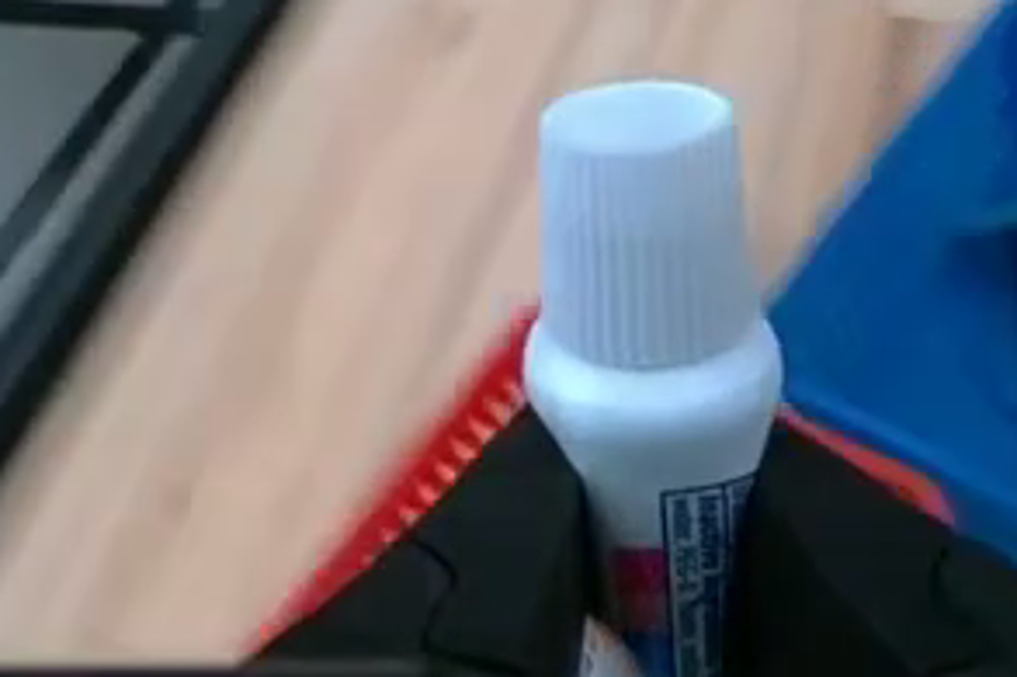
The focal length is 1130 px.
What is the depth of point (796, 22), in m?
0.410
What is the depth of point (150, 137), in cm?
41.8
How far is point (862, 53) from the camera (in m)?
0.394
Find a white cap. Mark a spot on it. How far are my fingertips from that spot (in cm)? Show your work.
Where the fingertips would meet: at (651, 456), depth ≈ 11.0 cm
White cap: at (650, 303), depth ≈ 8.2 cm
Ahead = object depth - fingertip depth = 8.2 - 11.0 = -2.8 cm
Right of the fingertips ≈ -0.3 cm
Down from the fingertips ≈ -1.6 cm
Total distance = √(ahead² + right² + down²) = √((-2.8)² + (-0.3)² + (-1.6)²) = 3.2 cm
